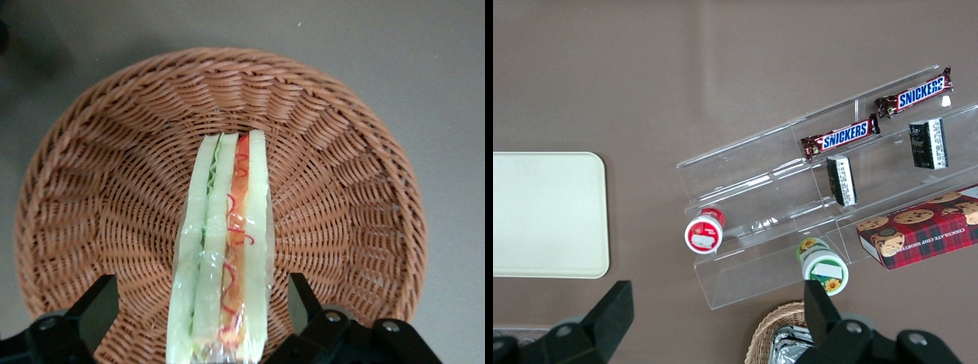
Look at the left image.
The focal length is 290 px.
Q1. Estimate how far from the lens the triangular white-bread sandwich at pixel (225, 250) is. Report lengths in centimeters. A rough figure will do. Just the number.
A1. 16

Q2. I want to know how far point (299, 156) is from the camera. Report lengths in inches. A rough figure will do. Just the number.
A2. 9

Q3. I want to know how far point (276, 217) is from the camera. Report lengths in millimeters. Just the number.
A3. 242

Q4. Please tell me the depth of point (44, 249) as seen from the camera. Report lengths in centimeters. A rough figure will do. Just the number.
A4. 22

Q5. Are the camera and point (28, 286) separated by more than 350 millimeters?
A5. nope

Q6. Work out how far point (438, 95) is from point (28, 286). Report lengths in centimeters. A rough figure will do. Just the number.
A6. 35

